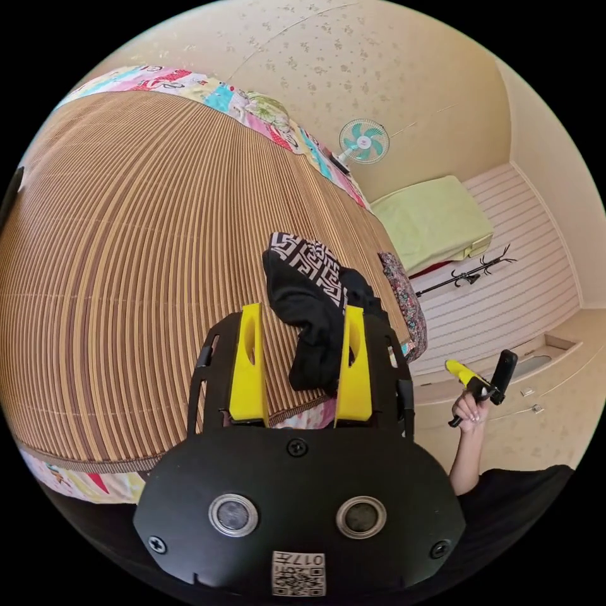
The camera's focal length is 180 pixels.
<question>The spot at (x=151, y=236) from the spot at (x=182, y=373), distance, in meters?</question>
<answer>Around 0.146 m.</answer>
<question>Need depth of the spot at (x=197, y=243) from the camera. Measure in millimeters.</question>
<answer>It's roughly 183 mm from the lens.</answer>
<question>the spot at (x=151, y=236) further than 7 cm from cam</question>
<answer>yes</answer>
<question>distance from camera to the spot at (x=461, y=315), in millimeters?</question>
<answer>It's about 1629 mm away.</answer>
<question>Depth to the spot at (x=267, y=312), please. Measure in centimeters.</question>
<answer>Roughly 22.9 cm.</answer>
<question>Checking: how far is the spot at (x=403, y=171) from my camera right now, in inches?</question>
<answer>The spot at (x=403, y=171) sits about 54.0 in away.</answer>
